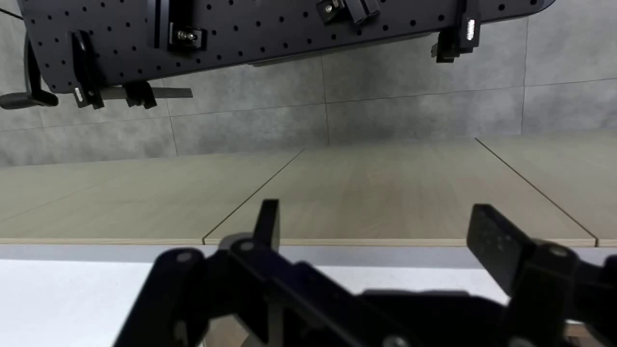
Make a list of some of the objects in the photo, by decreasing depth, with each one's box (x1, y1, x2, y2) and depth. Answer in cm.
wooden cabinet: [0, 132, 617, 247], 53.5 cm
black perforated metal board: [21, 0, 552, 93], 45.0 cm

